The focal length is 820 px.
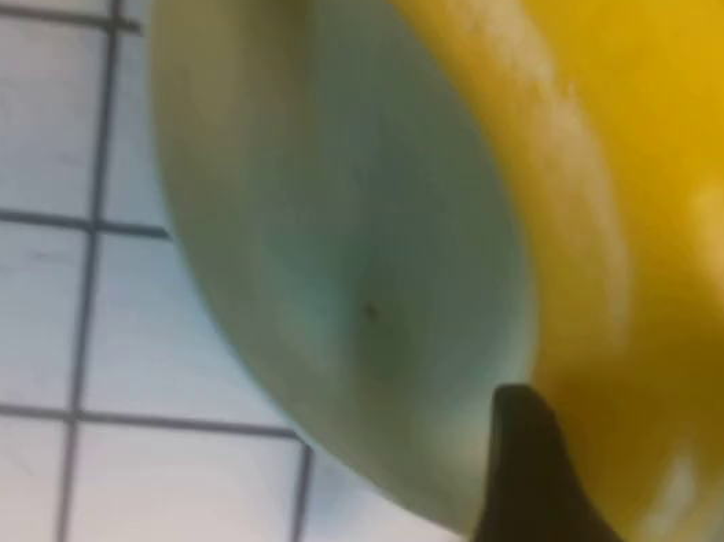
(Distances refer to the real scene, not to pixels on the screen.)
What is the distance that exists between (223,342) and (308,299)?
1.9cm

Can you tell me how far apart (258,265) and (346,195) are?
0.02m

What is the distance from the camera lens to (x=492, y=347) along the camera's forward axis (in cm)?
17.2

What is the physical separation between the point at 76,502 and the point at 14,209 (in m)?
0.06

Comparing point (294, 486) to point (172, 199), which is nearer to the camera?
point (172, 199)

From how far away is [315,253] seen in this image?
0.17m

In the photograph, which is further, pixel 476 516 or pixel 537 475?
pixel 476 516

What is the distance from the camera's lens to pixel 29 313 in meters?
0.17

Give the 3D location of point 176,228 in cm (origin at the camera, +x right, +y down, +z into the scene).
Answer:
(-3.3, -0.8, 14.6)

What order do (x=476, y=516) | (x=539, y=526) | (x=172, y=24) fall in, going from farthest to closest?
(x=476, y=516) → (x=172, y=24) → (x=539, y=526)

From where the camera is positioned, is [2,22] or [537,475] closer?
[537,475]

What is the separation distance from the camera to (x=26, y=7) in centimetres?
16.3

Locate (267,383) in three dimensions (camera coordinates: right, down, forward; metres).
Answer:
(-0.018, 0.022, 0.159)

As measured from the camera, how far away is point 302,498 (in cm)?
17.5

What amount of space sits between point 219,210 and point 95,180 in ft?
0.10

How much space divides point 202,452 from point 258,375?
0.96 inches

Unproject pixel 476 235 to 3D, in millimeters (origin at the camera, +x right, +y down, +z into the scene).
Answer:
(23, -7, 170)

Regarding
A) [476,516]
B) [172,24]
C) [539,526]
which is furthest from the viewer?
[476,516]

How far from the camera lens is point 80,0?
0.16m

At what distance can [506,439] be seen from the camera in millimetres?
98

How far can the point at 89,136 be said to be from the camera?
16.5 centimetres

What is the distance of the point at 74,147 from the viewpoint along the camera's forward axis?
165 millimetres
